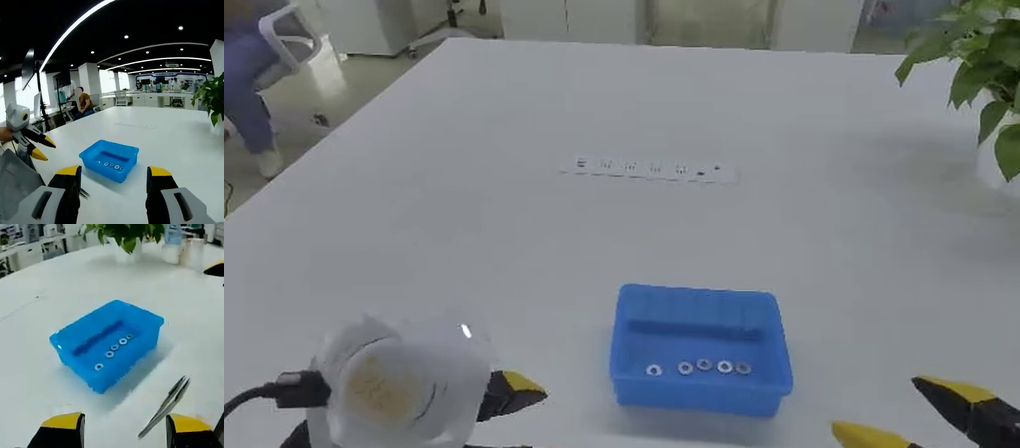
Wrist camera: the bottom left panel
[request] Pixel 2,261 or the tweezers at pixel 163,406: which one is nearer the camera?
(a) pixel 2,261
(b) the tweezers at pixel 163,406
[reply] b
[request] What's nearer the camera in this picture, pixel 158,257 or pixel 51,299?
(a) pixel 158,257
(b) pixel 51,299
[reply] b
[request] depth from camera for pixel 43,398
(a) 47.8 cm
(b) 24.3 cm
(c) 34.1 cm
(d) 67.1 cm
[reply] b
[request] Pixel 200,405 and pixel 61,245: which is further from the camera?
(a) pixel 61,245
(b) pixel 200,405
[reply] a
